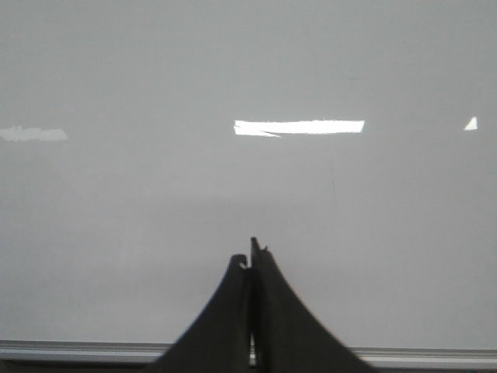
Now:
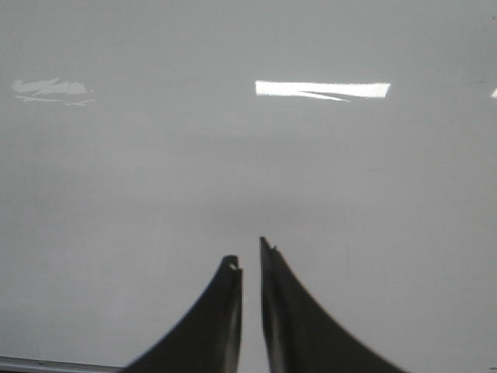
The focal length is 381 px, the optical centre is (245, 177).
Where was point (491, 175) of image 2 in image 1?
[484, 80]
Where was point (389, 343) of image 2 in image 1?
[387, 289]
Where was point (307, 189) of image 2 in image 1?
[282, 108]
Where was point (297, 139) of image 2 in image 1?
[267, 51]
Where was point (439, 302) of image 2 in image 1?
[441, 233]
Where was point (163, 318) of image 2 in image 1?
[116, 275]
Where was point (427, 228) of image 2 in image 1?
[420, 145]
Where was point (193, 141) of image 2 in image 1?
[150, 59]
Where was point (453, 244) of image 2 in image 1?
[450, 162]
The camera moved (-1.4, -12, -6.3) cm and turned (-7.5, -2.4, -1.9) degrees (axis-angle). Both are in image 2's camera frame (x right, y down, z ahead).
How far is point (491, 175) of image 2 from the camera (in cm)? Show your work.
Match in image 1: (484, 80)
Lens distortion: small
Without the rotation = (484, 80) rotated by (7.5, 2.4, 1.9) degrees = (522, 30)
Disparity in y = 30 - 175 = -145 px
Pixels from centre = 30 - 177 = -147 px
Depth = (focal length * move down - pixels from centre * move ahead) / disparity = (381 * (-12) - (-147) * (-6.3)) / (-145) = (-4572 - 926.1) / (-145) = -5498.1 / (-145) = 37.9 cm
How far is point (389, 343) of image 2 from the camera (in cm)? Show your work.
Match in image 1: (387, 289)
Lens distortion: small
Without the rotation = (387, 289) rotated by (7.5, 2.4, 1.9) degrees = (398, 243)
Disparity in y = 243 - 343 = -100 px
Pixels from centre = 243 - 177 = 66 px
Depth = (focal length * move down - pixels from centre * move ahead) / disparity = (381 * (-12) - 66 * (-6.3)) / (-100) = (-4572 - (-415.8)) / (-100) = -4156.2 / (-100) = 41.6 cm
